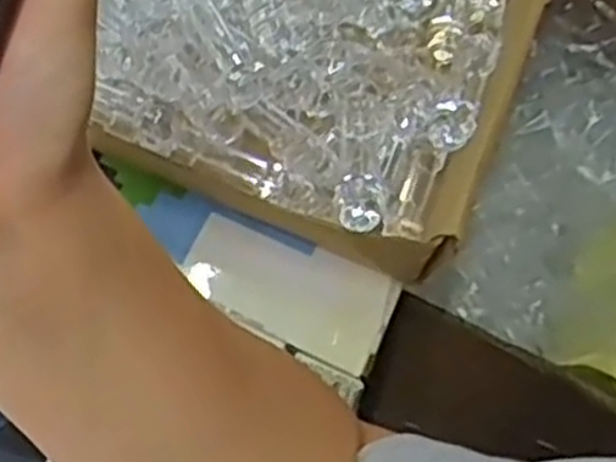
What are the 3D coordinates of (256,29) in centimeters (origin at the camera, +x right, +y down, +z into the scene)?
(-2.7, -10.7, 46.7)

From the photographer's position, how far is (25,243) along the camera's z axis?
189mm

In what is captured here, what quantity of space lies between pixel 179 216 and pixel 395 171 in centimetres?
11.6

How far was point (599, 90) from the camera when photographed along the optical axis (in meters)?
0.805

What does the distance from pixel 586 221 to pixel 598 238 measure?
0.017 m

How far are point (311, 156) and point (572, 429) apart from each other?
0.264 metres

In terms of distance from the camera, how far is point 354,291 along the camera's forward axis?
1.535 feet

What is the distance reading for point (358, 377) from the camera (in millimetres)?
450

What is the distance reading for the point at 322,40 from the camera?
0.484 metres

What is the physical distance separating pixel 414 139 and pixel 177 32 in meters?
0.137

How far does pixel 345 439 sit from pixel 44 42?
21.5cm

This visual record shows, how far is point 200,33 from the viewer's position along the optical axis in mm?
447

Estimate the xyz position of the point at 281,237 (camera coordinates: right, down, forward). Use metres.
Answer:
(-0.015, 0.003, 0.473)

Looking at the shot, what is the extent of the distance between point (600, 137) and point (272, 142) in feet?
1.358

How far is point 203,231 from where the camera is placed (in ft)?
1.530

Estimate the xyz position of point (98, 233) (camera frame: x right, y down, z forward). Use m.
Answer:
(-0.048, 0.001, 0.201)

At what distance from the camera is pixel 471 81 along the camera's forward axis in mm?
515

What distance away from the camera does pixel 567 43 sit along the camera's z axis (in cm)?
82.4
